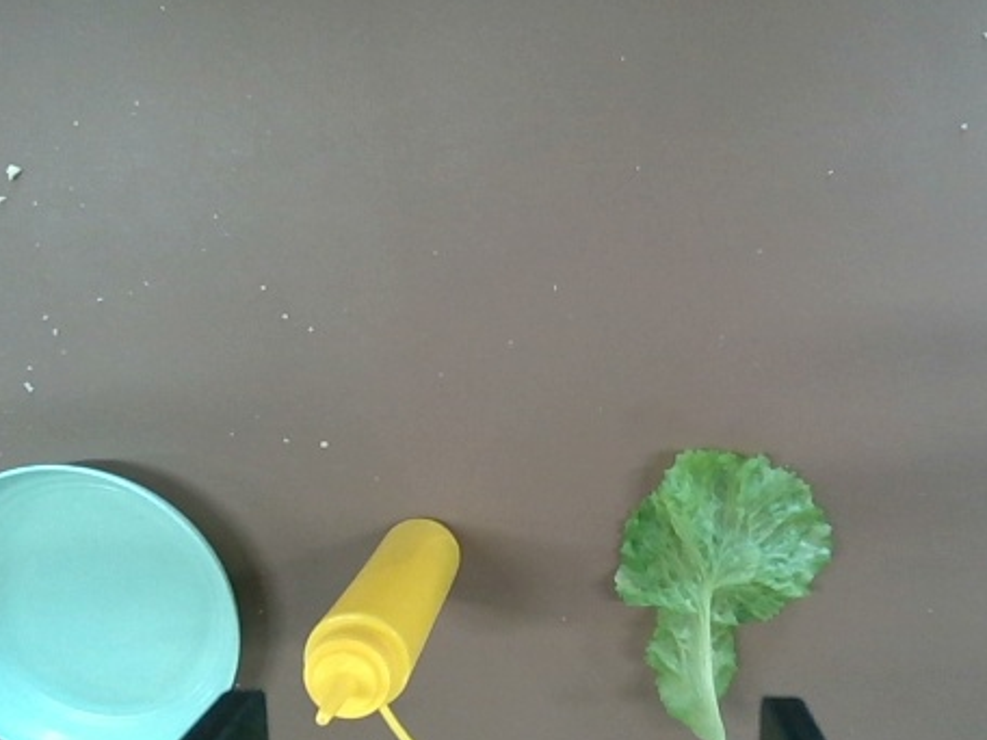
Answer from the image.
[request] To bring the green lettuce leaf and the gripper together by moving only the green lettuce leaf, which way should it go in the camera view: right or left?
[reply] left
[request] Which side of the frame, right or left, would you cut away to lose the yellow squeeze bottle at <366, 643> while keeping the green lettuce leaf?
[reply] left
